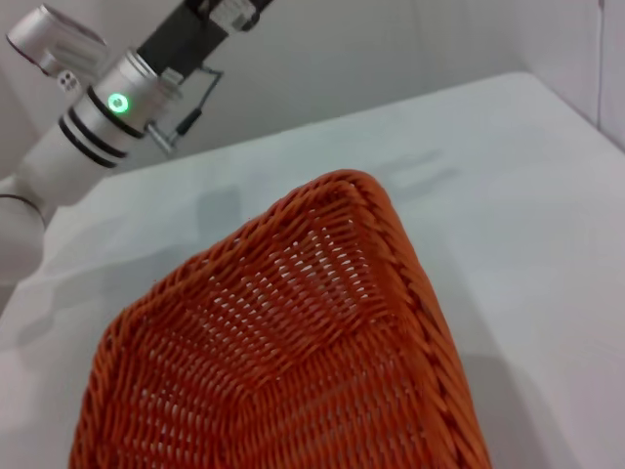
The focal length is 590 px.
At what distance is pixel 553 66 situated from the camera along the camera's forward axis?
0.702m

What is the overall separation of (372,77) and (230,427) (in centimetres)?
61.5

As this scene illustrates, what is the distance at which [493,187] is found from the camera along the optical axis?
22.96 inches

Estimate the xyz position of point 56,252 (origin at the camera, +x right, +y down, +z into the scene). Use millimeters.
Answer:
(-298, 19, 677)

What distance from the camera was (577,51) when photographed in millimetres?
629

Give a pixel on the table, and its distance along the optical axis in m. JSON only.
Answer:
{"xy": [509, 195], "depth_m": 0.565}

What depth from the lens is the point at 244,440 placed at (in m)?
0.408

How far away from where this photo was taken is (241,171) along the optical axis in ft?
2.418

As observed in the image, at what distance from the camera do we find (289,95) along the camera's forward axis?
0.892 meters

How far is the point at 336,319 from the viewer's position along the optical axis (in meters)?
0.443

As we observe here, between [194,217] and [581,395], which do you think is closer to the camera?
[581,395]

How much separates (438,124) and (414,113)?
0.171 ft

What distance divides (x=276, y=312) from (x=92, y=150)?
0.707ft

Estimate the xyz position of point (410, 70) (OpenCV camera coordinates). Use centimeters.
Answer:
(13.6, -24.6, 88.5)

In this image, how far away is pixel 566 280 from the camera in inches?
17.95

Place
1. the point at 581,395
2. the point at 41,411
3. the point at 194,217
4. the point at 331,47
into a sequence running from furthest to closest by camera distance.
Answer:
the point at 331,47 → the point at 194,217 → the point at 41,411 → the point at 581,395

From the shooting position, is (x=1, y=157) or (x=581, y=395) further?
(x=1, y=157)

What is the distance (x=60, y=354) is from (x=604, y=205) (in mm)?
494
